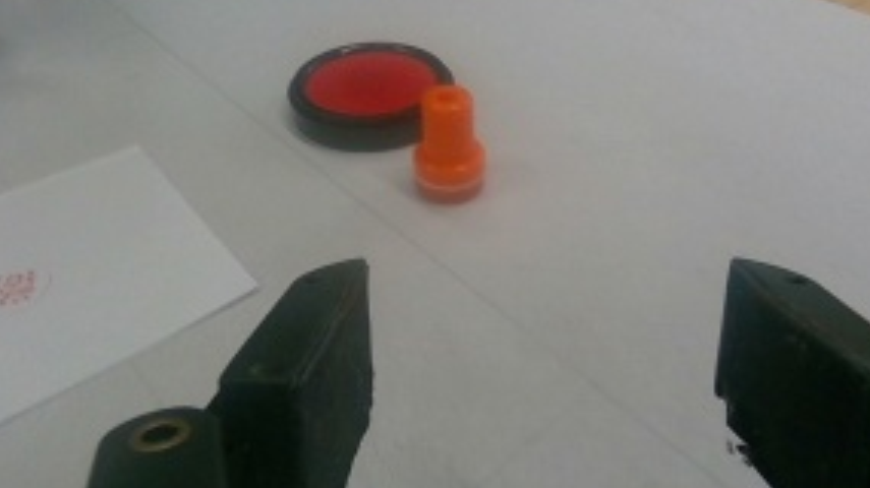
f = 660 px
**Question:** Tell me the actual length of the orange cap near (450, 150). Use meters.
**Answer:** 0.039 m

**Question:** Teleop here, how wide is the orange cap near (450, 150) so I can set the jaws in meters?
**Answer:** 0.022 m

